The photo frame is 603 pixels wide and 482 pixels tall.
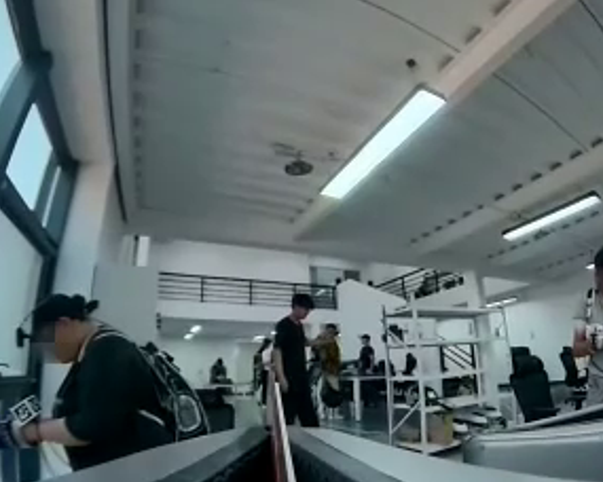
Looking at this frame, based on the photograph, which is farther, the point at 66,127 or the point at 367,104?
the point at 367,104

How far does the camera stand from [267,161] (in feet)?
8.812

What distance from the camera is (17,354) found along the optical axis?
1250 millimetres

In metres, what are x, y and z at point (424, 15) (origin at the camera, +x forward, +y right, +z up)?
(1.514, 0.661, 1.204)

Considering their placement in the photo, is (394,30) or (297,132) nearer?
(394,30)

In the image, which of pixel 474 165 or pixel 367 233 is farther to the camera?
pixel 367 233

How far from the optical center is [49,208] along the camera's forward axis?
1746mm

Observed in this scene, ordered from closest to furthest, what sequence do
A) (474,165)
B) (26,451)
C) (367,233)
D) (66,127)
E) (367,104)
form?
(26,451)
(66,127)
(367,104)
(474,165)
(367,233)

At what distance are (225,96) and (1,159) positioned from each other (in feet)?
4.547

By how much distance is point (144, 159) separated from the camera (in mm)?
2491

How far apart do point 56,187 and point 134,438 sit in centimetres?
181.4

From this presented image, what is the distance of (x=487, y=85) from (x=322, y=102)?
112.6 cm

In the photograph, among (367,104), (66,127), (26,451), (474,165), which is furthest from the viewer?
(474,165)

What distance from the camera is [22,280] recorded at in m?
1.332

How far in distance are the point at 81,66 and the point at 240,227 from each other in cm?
240.4

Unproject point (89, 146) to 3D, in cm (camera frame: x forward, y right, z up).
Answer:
(186.6, -139.1, 66.2)

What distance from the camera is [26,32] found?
1.019m

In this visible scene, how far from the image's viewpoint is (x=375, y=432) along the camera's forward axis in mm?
3850

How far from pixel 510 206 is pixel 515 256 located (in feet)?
5.598

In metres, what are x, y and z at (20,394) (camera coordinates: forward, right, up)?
(1.187, -1.452, -0.768)

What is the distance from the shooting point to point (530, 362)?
246.7 cm

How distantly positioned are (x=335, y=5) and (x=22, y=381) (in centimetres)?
251.3

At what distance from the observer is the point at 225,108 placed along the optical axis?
209.3 centimetres
